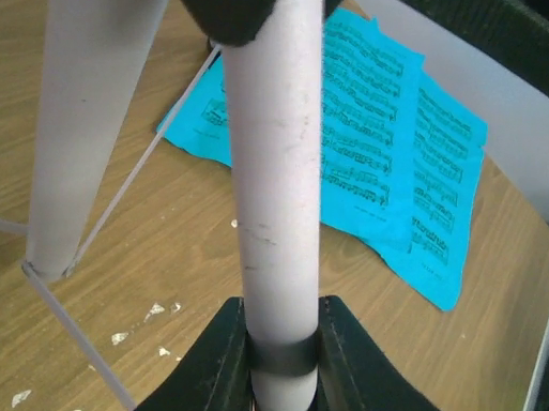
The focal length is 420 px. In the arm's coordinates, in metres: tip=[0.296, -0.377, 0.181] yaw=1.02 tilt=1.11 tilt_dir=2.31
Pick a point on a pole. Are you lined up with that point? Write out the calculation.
Pole: at (274, 72)
Where the gripper would land if it went straight down: (134, 393)
Gap right in the image: about -0.032 m, after correcting for the viewing angle (in raw pixels, the point is right of the landing spot)
Gap up in the image: about 0.012 m
Image right, in the arm's axes = (cos(yaw), sin(yaw)) = (cos(1.02), sin(1.02)) = (0.523, 0.852)
Image up, in the arm's axes = (-sin(yaw), cos(yaw)) = (-0.852, 0.523)
Move = gap right * image right + gap up * image up = -0.032 * (0.523, 0.852) + 0.012 * (-0.852, 0.523) = (-0.027, -0.021) m
Target = tip + move = (0.296, -0.377) + (-0.027, -0.021) = (0.269, -0.398) m
Length of the move = sqrt((-0.027)^2 + (-0.021)^2) = 0.034 m
Lined up (within 0.02 m)? 0.034 >= 0.02, so no
